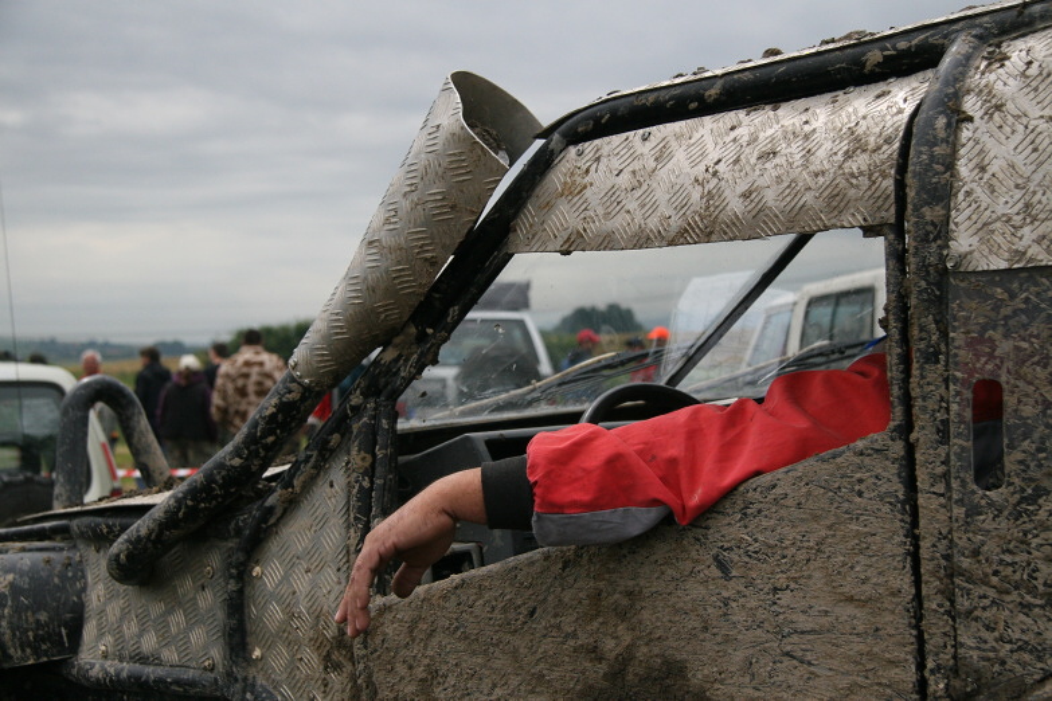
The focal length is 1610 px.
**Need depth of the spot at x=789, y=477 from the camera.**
About 6.8 feet.

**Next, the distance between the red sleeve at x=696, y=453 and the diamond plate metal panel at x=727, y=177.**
About 1.2 feet apart.

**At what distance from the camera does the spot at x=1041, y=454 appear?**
It's roughly 6.2 feet from the lens.

